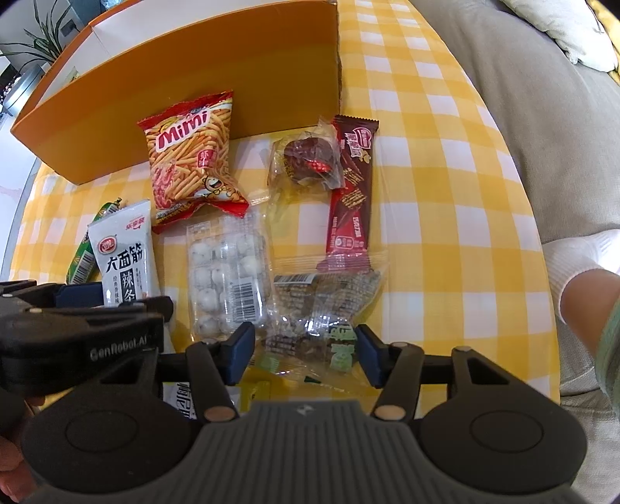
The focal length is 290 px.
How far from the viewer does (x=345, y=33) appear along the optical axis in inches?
10.63

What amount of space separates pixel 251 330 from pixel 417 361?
0.07 meters

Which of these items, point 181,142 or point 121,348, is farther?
point 181,142

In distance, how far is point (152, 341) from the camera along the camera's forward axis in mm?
125

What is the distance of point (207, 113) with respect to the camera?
6.88 inches

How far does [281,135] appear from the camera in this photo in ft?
0.74

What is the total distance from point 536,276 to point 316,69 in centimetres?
21.9

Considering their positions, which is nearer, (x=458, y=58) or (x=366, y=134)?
(x=366, y=134)

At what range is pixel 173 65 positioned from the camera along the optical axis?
0.14m

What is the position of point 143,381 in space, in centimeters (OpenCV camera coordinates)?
(-4.4, 3.2, 6.4)

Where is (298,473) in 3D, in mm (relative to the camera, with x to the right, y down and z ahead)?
(-1, 36, 40)

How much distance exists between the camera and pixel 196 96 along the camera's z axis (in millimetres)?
176

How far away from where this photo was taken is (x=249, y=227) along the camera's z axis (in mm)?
187

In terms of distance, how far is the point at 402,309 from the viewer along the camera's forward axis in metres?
0.17

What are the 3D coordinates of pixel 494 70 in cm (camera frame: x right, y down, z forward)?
(31.3, -31.8, 32.9)

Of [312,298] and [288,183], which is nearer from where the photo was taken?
[312,298]

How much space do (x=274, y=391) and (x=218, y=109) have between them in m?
0.19

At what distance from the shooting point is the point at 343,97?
0.23 metres

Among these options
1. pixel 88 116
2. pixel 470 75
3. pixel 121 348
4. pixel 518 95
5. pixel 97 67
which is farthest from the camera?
pixel 470 75

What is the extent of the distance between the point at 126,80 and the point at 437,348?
27.6cm

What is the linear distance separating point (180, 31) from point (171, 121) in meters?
0.07

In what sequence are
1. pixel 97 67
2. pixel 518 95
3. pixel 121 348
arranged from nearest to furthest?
pixel 121 348, pixel 97 67, pixel 518 95

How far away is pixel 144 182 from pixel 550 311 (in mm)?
356
